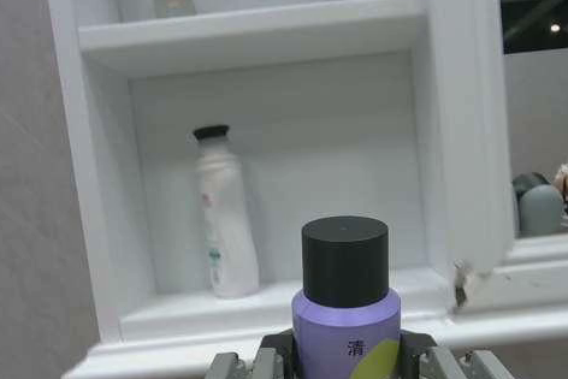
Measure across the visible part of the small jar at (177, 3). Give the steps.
Real size: about 3.2 cm
Edges: (154, 3), (193, 3)
Size in pixels = 193 - 154 = 39 px
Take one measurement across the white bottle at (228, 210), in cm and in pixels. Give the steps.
Real size: about 3.6 cm
Edges: (204, 213), (246, 208)
Size in pixels = sqrt((246 - 204)^2 + (213 - 208)^2) = 42 px
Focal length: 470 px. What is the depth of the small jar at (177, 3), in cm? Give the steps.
Distance = focal length * real size / size in pixels = 470 * 3.2 / 39 = 38.6 cm
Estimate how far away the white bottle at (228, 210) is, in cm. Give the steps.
Distance = focal length * real size / size in pixels = 470 * 3.6 / 42 = 40.3 cm
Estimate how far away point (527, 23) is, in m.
0.414
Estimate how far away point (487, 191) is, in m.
0.344
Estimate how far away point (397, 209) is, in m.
0.461
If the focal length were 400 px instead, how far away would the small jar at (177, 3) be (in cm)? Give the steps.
Distance = focal length * real size / size in pixels = 400 * 3.2 / 39 = 32.8 cm
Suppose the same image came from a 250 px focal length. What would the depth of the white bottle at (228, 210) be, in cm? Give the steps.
Distance = focal length * real size / size in pixels = 250 * 3.6 / 42 = 21.4 cm
